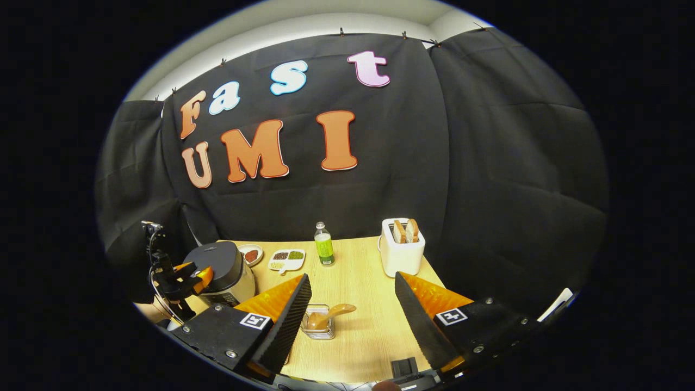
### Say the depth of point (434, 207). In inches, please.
34.6 inches

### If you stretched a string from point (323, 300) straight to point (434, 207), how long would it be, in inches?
30.2 inches

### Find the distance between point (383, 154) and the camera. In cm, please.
79.5 centimeters

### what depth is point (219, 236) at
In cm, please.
104.6 centimeters

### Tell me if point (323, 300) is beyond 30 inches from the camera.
no

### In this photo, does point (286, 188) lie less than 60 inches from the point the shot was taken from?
yes

